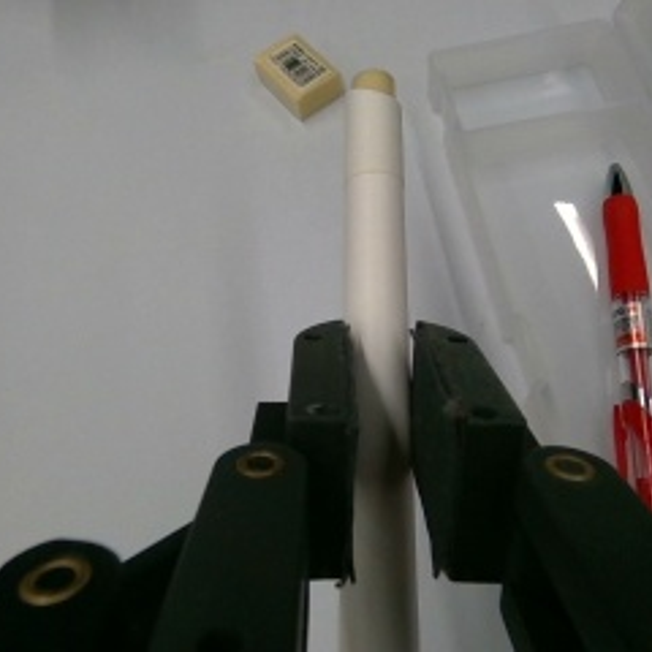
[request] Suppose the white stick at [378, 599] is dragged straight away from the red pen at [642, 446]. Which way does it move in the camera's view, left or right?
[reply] left
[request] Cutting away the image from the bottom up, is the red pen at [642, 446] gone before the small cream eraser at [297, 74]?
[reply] yes
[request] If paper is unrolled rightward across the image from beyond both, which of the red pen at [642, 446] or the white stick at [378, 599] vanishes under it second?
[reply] the red pen
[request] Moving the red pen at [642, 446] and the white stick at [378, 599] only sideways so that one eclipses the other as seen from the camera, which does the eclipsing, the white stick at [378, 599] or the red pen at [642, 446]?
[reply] the white stick
